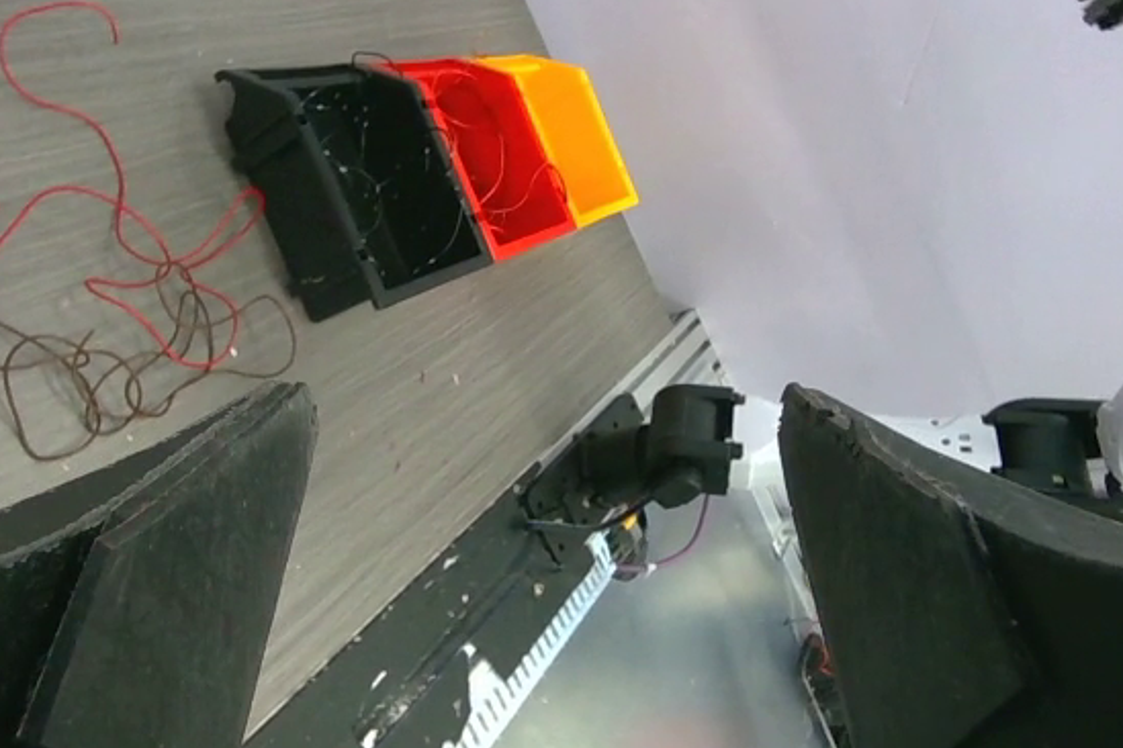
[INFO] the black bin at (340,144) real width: 5.1 inches
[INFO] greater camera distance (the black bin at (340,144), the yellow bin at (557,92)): The yellow bin
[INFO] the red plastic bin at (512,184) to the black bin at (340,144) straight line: 6.0 inches
